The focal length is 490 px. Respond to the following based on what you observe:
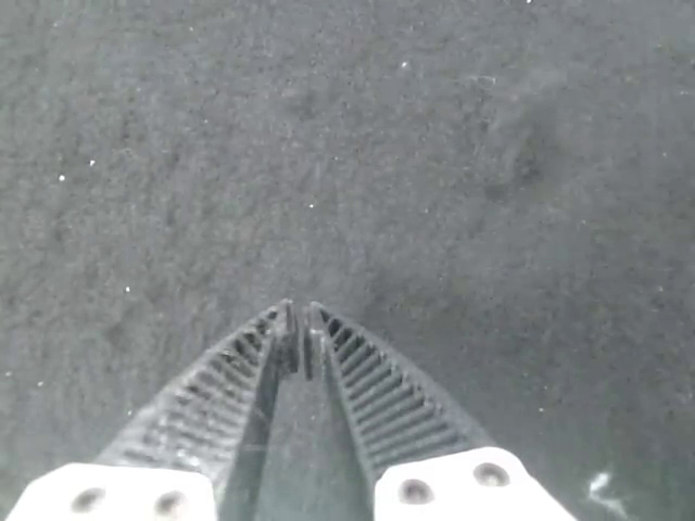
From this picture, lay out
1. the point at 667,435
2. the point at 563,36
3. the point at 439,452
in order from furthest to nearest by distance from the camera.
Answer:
the point at 563,36
the point at 667,435
the point at 439,452

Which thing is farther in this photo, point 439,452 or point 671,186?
point 671,186

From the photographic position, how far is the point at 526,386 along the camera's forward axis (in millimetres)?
147

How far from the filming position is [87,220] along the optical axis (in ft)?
0.534

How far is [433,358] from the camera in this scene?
5.91 inches

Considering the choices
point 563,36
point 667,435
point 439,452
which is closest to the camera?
point 439,452

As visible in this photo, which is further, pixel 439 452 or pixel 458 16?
pixel 458 16

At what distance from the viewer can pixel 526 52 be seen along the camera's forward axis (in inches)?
6.49

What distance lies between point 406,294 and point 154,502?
9.8 cm

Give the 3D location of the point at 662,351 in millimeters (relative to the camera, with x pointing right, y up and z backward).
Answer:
(95, -29, -147)

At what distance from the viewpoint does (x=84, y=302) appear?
15.8 centimetres

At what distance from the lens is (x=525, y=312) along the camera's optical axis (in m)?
0.151

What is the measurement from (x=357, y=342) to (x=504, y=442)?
6.4 centimetres

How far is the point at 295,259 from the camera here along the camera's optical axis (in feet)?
0.516

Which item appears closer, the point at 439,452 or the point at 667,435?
the point at 439,452

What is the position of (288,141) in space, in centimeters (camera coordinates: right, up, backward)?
(-1.8, 3.7, -16.4)

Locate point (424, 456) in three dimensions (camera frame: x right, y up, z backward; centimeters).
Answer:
(1.4, -3.4, -8.4)

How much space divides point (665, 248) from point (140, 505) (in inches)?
6.16

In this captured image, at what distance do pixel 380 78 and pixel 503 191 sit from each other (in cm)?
5.5

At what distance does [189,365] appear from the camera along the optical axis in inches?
6.05

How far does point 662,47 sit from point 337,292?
13.4 cm

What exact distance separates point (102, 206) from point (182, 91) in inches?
1.85

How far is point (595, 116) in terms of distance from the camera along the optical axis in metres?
0.160
